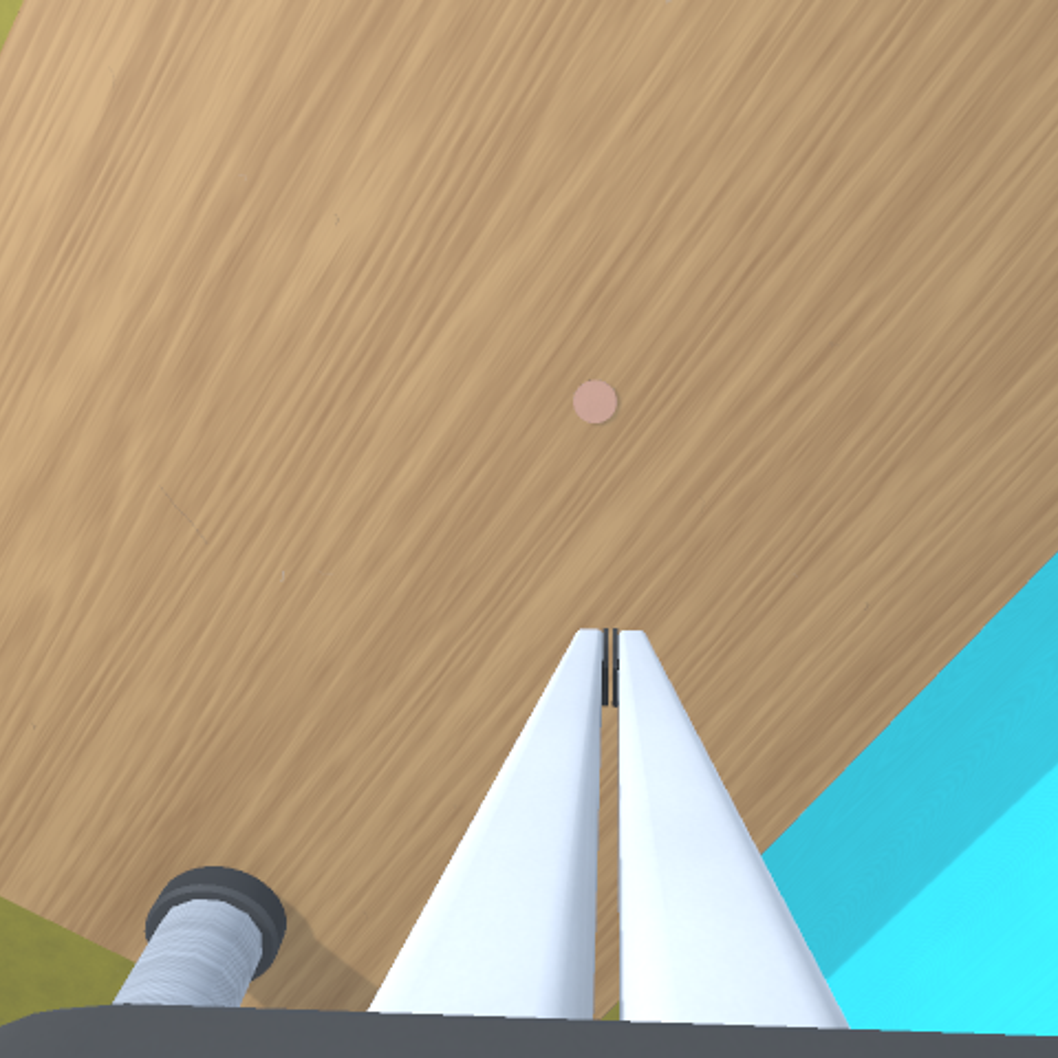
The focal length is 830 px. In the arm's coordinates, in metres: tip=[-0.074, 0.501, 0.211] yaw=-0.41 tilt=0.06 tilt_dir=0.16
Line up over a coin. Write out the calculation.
Coin: at (594, 402)
Where the gripper would land: (586, 409)
Error right in the picture ≈ 0.003 m
Error up in the picture ≈ 0.005 m
Picture right, in the arm's axes = (cos(yaw), sin(yaw)) = (cos(-0.41), sin(-0.41)) = (0.917, -0.399)
Picture up, in the arm's axes = (-sin(yaw), cos(yaw)) = (0.399, 0.917)
Move = error right × picture right + error up × picture up = 0.003 × (0.917, -0.399) + 0.005 × (0.399, 0.917) = (0.005, 0.003) m
Goal = tip + move = (-0.074, 0.501) + (0.005, 0.003) = (-0.069, 0.504) m
Length of the move = √(0.005² + 0.003²) = 0.006 m
Lined up already (within 0.02 m)? 0.006 < 0.02, so yes
